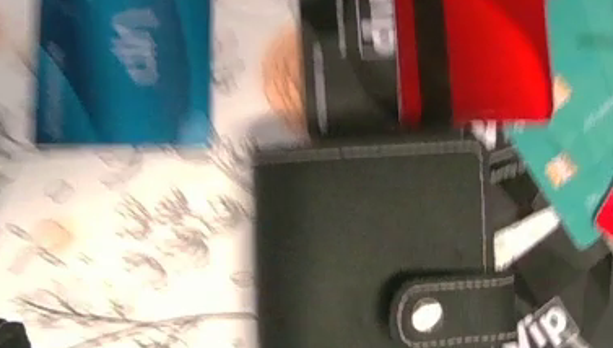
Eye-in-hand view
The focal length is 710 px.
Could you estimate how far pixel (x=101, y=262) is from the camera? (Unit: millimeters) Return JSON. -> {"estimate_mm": 220}
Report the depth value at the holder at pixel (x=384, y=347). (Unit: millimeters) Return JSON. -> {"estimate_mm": 212}
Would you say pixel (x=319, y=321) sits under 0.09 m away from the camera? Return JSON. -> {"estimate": false}
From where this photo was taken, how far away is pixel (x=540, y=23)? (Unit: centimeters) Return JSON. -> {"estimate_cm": 23.7}
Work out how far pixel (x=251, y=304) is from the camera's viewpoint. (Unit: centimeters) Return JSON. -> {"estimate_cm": 22.5}
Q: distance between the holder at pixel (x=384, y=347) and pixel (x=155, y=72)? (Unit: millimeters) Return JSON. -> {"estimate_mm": 109}
